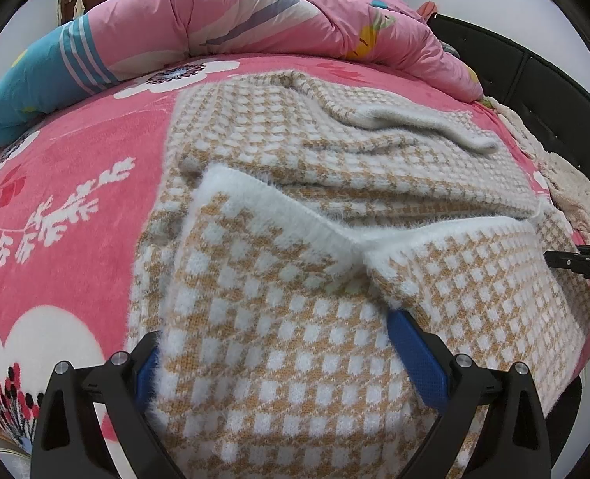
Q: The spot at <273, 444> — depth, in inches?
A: The spot at <273, 444> sits about 2.6 inches away.
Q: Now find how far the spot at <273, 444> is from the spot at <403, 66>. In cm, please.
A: 83.8 centimetres or so.
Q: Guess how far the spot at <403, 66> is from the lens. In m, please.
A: The camera is 0.533 metres from the spot at <403, 66>.
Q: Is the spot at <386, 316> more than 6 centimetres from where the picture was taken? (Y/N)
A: Y.
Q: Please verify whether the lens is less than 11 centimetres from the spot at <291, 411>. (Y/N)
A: Y.
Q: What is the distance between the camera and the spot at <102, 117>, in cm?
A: Depth: 23.5 centimetres.
